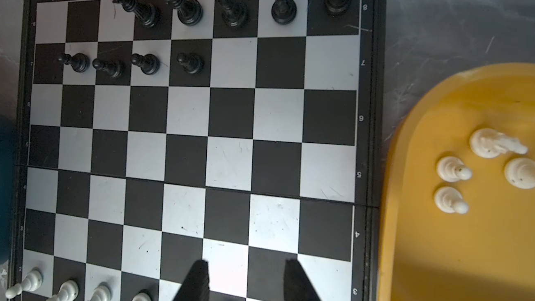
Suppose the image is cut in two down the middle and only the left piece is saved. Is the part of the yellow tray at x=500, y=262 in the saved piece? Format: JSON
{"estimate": "no"}
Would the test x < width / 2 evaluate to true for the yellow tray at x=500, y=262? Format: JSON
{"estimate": "no"}
